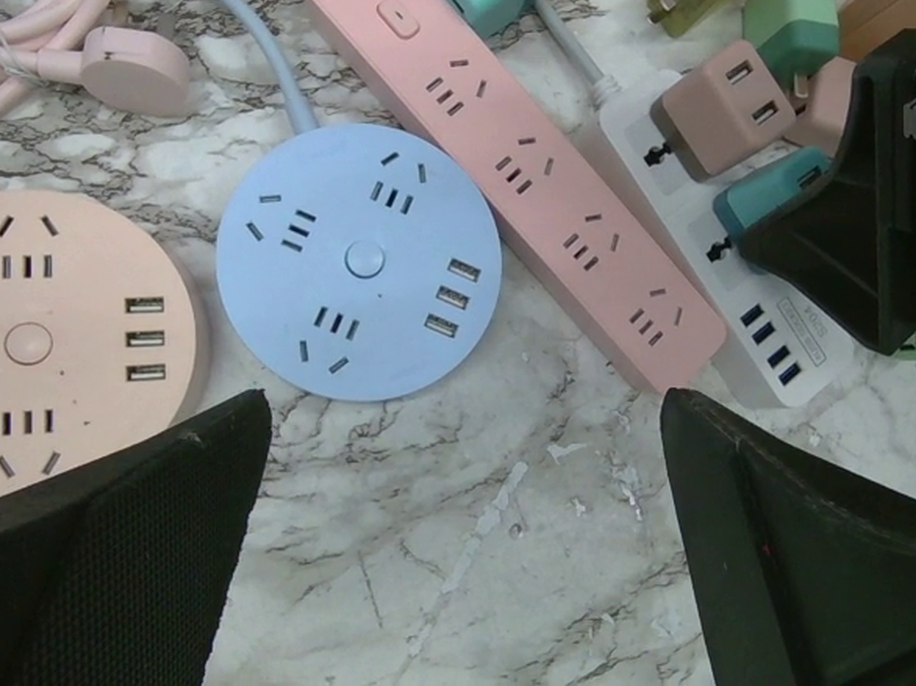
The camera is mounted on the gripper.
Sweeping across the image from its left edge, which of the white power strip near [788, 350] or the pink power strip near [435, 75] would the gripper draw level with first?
the pink power strip
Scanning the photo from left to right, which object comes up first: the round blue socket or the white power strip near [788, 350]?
the round blue socket
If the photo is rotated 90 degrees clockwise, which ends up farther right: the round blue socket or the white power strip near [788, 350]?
the round blue socket
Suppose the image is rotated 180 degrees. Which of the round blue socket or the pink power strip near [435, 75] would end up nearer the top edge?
the round blue socket
